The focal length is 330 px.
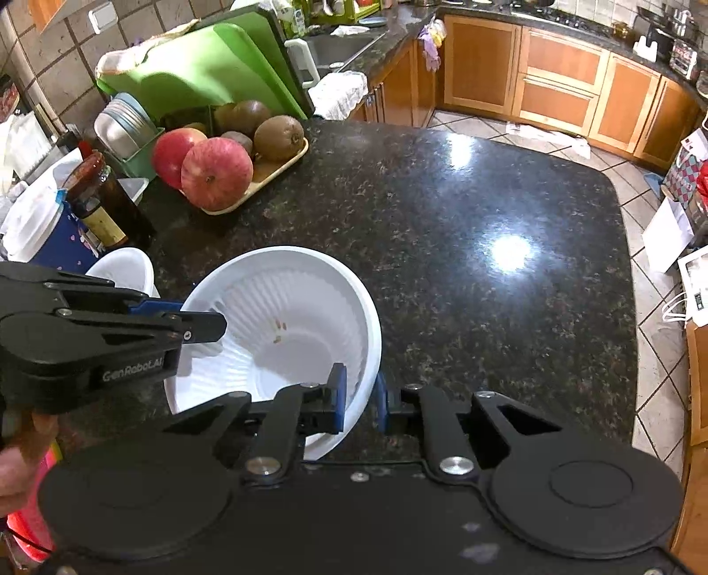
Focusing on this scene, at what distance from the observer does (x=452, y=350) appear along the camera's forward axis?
0.754ft

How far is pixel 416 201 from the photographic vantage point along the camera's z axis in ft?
1.016

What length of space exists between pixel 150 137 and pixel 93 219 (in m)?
0.198

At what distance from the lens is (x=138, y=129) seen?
0.355m

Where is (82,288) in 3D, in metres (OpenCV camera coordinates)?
(-0.156, -0.002, 0.136)

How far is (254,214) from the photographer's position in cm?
33.1

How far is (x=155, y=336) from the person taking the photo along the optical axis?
12.1 cm

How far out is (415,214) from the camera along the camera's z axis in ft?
0.987

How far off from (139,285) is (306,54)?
43.0 cm

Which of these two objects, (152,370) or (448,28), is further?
(448,28)

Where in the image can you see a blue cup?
(40, 235)

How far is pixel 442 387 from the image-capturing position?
0.217 meters

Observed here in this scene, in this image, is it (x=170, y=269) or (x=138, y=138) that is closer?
(x=170, y=269)

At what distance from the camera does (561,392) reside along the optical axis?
200 millimetres

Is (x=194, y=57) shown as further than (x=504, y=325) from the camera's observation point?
Yes

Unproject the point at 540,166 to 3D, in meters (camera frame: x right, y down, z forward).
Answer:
(0.207, -0.145, 0.322)

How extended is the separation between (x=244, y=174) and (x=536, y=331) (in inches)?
11.84

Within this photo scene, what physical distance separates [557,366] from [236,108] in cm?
45.3
